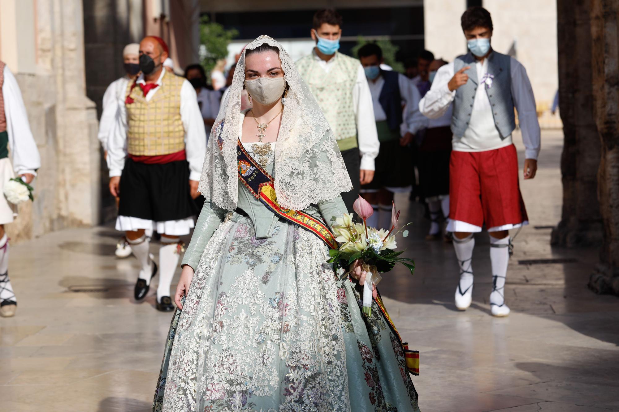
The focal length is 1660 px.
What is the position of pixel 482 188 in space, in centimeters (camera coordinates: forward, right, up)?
(1144, 119, 12)

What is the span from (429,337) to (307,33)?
6417 cm

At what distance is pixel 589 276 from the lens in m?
13.9

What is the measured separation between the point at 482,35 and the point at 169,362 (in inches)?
213

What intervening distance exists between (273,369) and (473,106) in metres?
5.61

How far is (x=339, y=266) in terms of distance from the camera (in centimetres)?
641

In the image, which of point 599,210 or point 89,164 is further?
point 89,164

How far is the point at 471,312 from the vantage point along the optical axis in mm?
11808

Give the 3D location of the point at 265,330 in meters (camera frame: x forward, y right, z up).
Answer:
(6.18, -0.16, -0.46)

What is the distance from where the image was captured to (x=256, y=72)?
6669mm

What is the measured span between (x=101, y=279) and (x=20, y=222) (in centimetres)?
409

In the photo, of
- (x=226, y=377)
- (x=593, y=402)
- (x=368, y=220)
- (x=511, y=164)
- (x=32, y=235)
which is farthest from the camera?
(x=32, y=235)

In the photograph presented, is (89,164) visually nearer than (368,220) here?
No

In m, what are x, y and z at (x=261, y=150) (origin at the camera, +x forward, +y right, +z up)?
(6.70, -0.19, 0.22)

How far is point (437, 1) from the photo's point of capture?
68407 mm

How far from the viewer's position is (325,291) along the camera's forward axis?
637 cm

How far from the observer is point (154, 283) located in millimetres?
14479

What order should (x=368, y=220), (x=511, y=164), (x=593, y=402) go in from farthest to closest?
(x=368, y=220) > (x=511, y=164) > (x=593, y=402)

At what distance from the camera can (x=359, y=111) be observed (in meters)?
12.5

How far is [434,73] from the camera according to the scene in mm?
18695

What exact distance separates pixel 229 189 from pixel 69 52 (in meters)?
15.1

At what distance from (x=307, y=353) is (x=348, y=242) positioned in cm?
47

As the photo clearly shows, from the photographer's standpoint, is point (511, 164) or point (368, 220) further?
point (368, 220)
